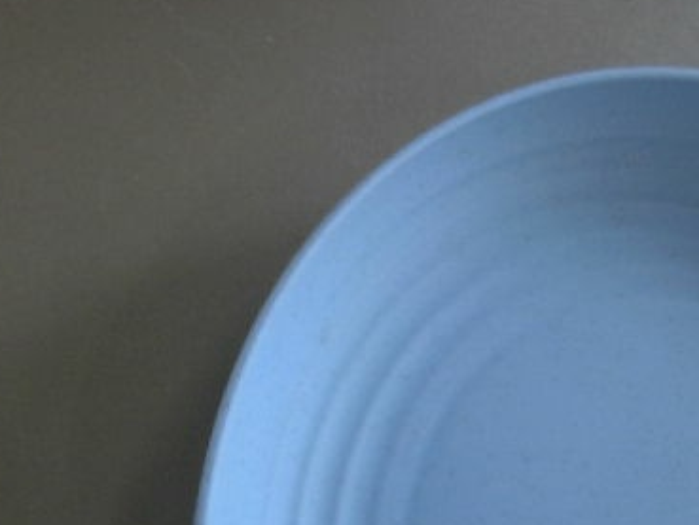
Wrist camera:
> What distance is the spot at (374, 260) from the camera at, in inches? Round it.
7in
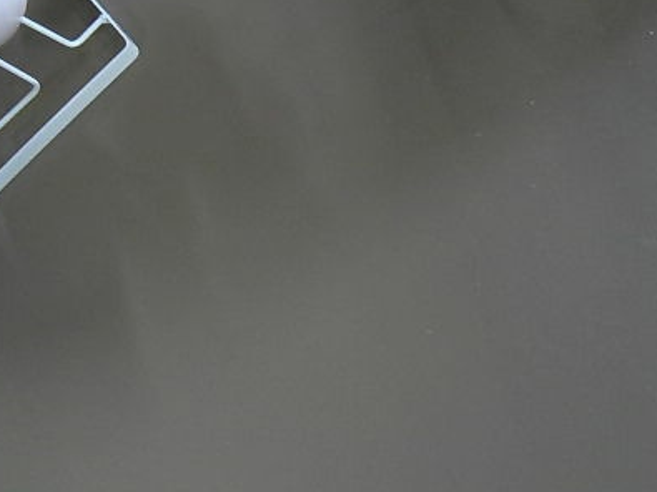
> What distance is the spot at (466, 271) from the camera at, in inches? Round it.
16in
